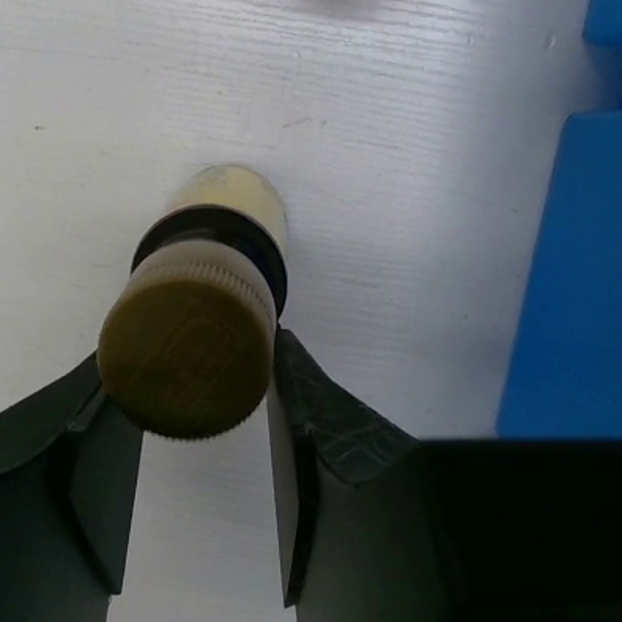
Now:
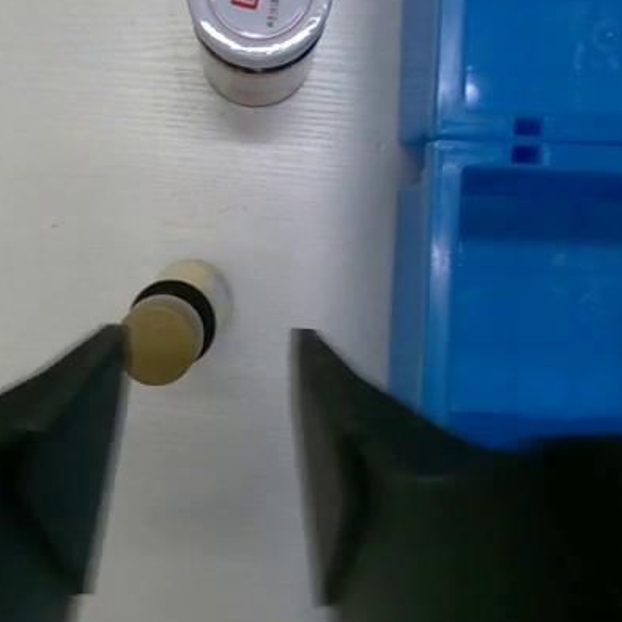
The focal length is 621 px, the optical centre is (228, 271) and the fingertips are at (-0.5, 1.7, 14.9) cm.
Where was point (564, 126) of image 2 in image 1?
out of view
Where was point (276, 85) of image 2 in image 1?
out of view
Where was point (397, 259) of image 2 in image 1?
[549, 221]
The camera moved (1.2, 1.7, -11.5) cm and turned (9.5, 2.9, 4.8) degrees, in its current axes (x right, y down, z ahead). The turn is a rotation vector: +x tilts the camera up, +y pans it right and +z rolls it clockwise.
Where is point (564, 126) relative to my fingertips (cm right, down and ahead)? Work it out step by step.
Match in image 1: out of view, so can't triangulate
Estimated depth ~ 23.8 cm
Right of the camera = (x - centre x) * depth / focal length = (564 - 228) * 23.8 / 621 = 12.9 cm
Down from the camera = (y - centre y) * depth / focal length = (126 - 271) * 23.8 / 621 = -5.6 cm
From the fingertips = (right, down, depth) - fingertips = (12.9, -5.6, 23.8) - (-0.5, 1.7, 14.9) = (13.4, -7.3, 8.9) cm
Would closing now pinch that exact spot? no
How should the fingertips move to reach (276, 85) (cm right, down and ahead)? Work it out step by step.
Match in image 1: out of view, so can't triangulate
Estimated depth ~ 30.2 cm
Right of the camera = (x - centre x) * depth / focal length = (276 - 228) * 30.2 / 621 = 2.3 cm
Down from the camera = (y - centre y) * depth / focal length = (85 - 271) * 30.2 / 621 = -9.0 cm
From the fingertips = (right, down, depth) - fingertips = (2.3, -9.0, 30.2) - (-0.5, 1.7, 14.9) = (2.8, -10.7, 15.3) cm
Would closing now pinch that exact spot? no
